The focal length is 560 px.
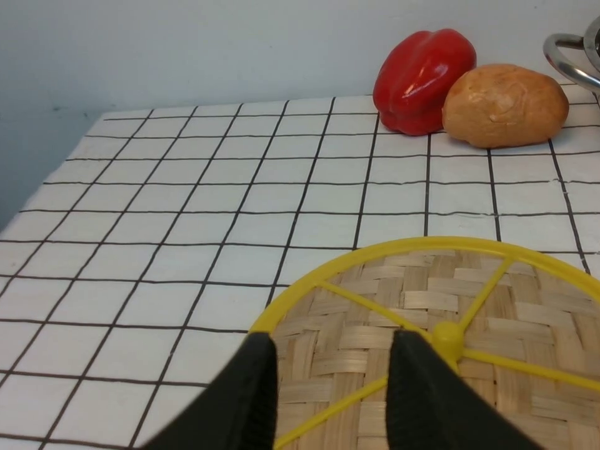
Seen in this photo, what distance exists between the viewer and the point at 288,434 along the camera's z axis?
24.7 centimetres

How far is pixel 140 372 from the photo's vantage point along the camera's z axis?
1.083ft

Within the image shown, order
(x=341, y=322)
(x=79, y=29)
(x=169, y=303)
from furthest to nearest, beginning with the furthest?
1. (x=79, y=29)
2. (x=169, y=303)
3. (x=341, y=322)

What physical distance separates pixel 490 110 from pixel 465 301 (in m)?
0.197

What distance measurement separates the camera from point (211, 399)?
87mm

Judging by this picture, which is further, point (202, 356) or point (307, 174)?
point (307, 174)

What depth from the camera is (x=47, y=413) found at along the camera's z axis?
12.45 inches

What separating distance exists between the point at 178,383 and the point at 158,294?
8.1 centimetres

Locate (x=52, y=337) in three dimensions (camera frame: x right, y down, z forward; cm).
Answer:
(-15.7, 7.2, 36.6)

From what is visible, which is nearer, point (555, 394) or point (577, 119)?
point (555, 394)

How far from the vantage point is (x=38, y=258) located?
439 mm

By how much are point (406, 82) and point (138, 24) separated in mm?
281

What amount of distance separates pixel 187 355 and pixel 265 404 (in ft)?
0.813

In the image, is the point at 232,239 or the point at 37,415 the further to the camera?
the point at 232,239

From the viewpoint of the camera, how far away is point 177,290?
0.382 meters

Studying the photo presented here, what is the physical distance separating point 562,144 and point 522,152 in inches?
1.29

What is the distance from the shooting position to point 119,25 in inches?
22.70

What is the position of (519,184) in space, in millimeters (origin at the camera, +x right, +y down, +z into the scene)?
(163, -30, 414)

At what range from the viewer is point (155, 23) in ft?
1.868

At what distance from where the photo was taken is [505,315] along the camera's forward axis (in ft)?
0.897

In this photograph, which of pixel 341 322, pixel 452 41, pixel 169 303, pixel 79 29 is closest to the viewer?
pixel 341 322

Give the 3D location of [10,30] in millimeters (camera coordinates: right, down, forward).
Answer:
(-299, -201, 600)

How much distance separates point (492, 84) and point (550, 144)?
2.95 inches
